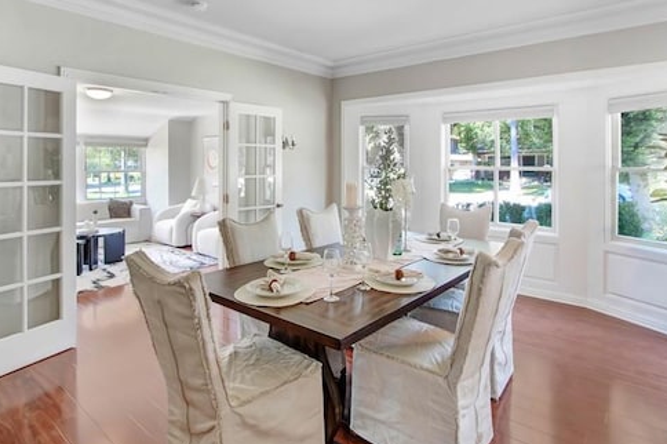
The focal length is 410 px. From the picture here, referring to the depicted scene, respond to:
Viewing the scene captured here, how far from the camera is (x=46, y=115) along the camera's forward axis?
2.93 m

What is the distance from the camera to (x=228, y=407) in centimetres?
162

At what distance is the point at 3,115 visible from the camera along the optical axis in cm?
271

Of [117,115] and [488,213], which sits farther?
[117,115]

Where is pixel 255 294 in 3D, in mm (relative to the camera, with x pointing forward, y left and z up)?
(1943, 366, -333)

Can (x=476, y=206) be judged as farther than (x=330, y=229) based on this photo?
Yes

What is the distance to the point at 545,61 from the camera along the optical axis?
3.85 metres

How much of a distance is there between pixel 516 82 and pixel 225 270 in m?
3.34

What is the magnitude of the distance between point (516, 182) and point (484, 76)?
49.1 inches

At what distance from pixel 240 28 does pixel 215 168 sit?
4.47m

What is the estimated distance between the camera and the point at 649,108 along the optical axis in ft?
11.9

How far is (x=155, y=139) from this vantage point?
8.81 meters

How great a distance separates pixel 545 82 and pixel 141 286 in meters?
3.93

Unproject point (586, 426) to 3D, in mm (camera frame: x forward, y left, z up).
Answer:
(2295, -1334, -1073)

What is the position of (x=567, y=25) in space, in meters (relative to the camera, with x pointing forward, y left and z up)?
(3.67, -2.11, 1.78)

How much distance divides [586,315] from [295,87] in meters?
3.92

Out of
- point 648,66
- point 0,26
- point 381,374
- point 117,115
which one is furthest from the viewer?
point 117,115

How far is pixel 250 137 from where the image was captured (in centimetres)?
452

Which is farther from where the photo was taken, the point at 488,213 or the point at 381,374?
the point at 488,213

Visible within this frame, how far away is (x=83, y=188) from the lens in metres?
8.19

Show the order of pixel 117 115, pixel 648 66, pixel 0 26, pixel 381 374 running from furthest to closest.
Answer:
1. pixel 117 115
2. pixel 648 66
3. pixel 0 26
4. pixel 381 374

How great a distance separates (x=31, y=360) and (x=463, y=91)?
4480mm

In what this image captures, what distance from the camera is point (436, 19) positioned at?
144 inches
